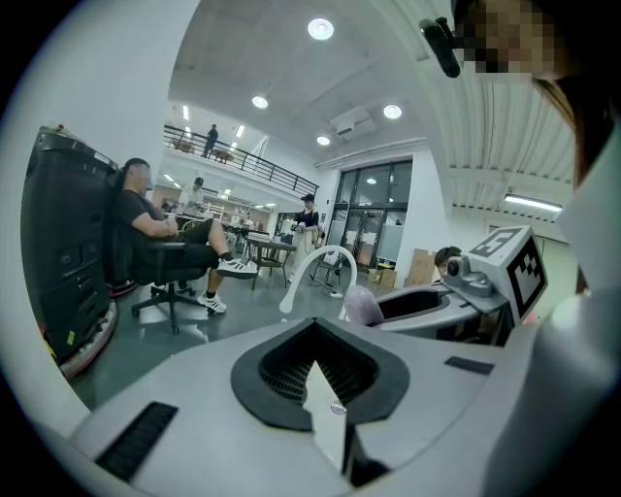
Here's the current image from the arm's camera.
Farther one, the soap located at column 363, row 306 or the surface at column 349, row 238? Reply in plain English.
The surface at column 349, row 238 is further away.
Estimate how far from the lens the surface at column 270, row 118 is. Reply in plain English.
The depth is 421 centimetres.
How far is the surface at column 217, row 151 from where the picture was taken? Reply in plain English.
413 centimetres, roughly.
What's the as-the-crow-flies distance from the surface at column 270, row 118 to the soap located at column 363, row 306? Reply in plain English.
That's roughly 643 centimetres.
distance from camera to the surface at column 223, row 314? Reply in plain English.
The surface at column 223, row 314 sits about 113 centimetres away.
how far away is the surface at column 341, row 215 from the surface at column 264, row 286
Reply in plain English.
Close to 488 centimetres.
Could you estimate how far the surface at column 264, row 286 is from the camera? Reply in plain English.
Estimated at 197 centimetres.
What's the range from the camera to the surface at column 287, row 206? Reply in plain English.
624 centimetres from the camera.
